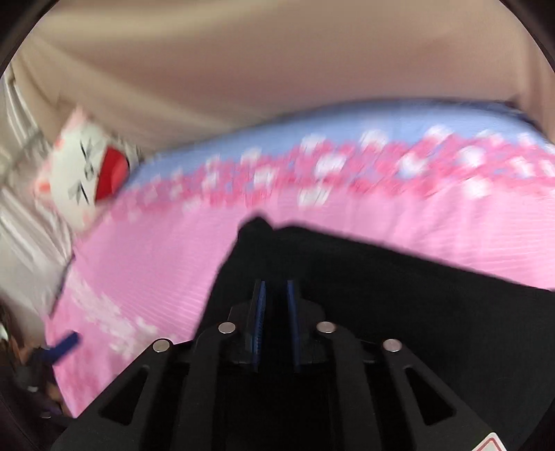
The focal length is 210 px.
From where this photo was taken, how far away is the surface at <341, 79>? 0.228 m
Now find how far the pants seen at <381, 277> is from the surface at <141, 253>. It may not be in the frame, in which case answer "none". 0.360 m
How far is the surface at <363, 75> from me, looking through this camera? 0.211 m
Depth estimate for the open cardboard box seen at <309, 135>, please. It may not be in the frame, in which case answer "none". none
